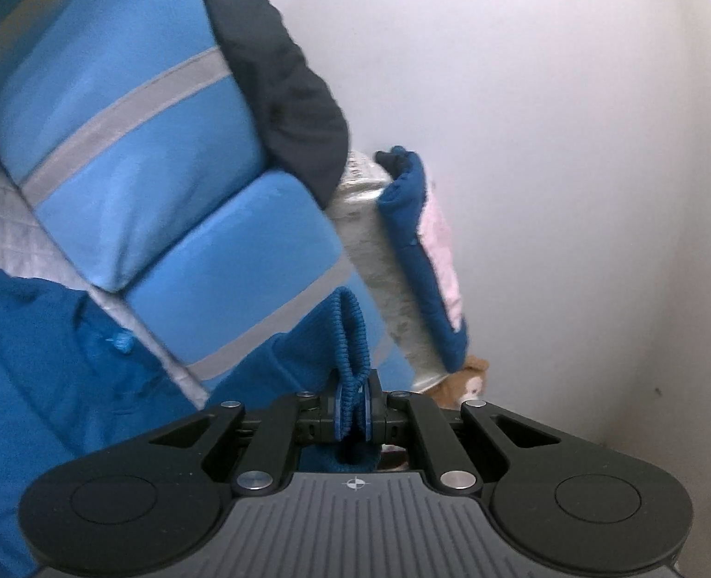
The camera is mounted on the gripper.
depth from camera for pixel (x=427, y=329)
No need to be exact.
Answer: I'd say 81 centimetres.
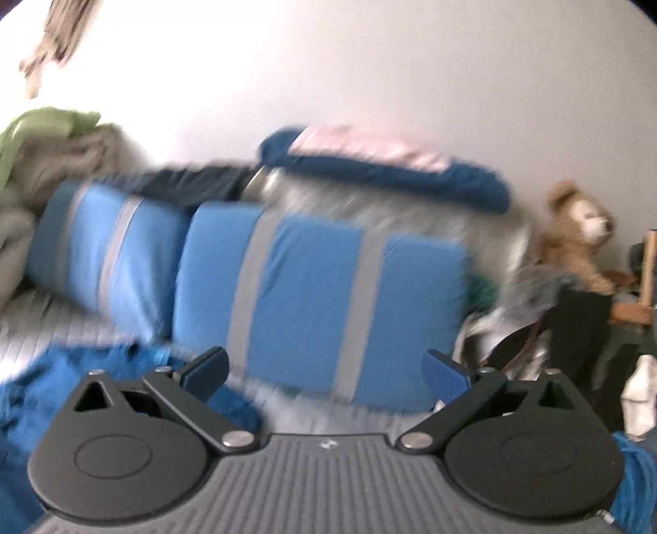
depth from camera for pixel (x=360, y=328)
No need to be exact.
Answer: I'd say 52 centimetres.
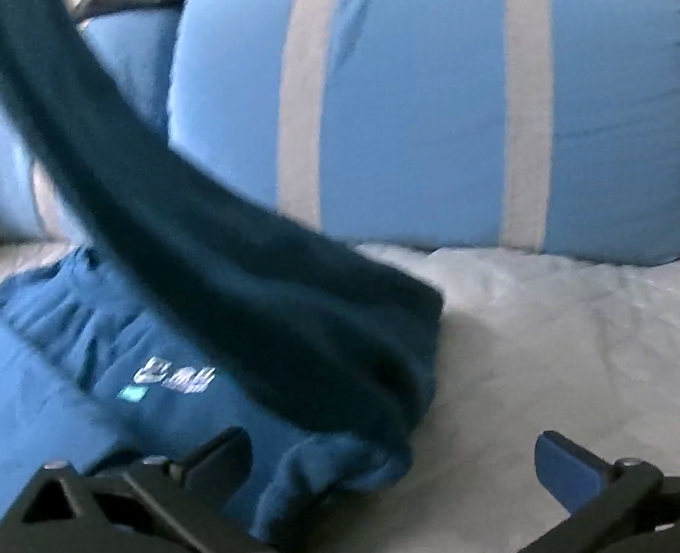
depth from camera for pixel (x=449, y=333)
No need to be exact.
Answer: I'd say 31 centimetres.
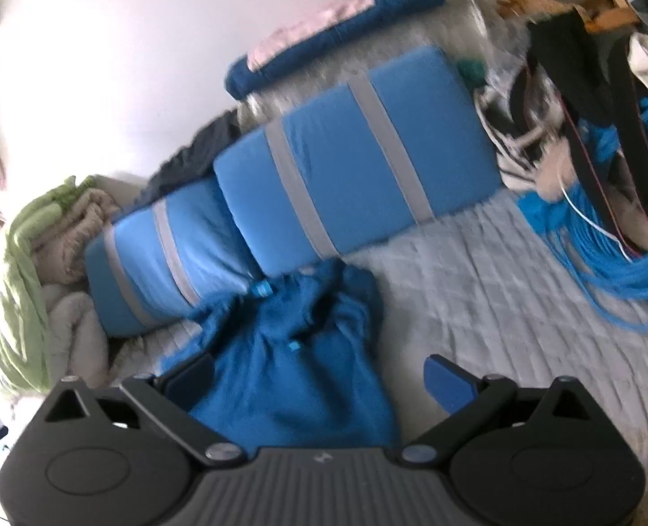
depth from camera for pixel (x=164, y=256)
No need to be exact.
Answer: I'd say 79 centimetres.
